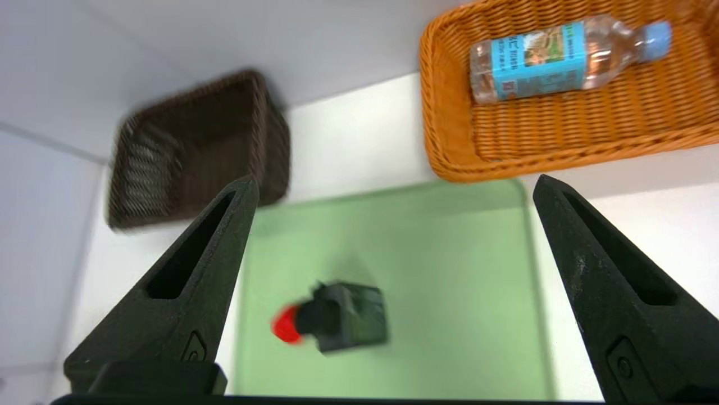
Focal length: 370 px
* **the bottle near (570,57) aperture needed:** 6.4cm.
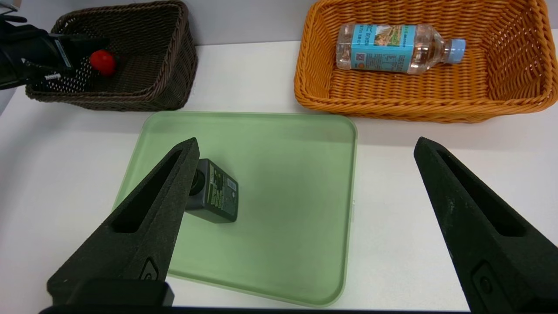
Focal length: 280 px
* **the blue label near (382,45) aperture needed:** 8.4cm.
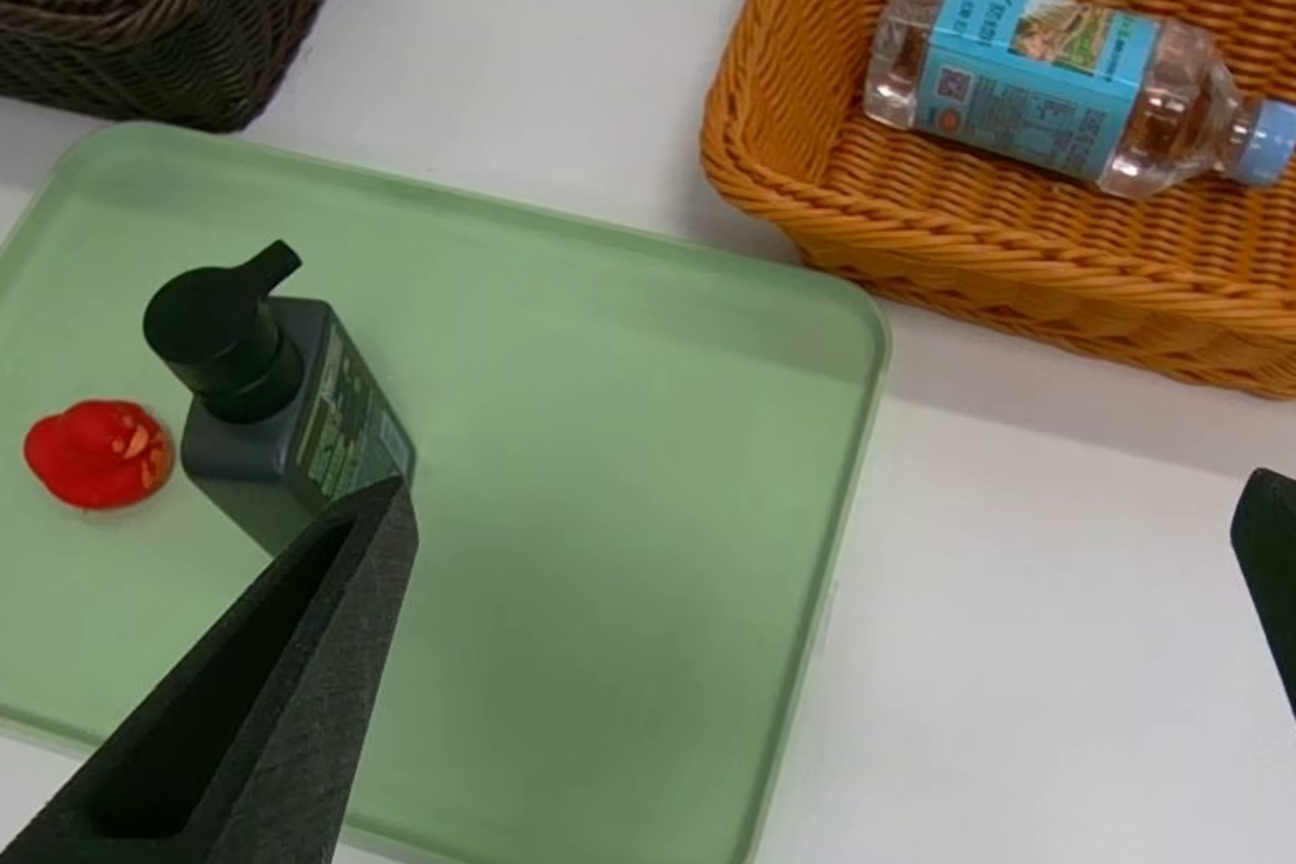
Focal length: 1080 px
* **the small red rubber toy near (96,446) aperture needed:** 5.0cm.
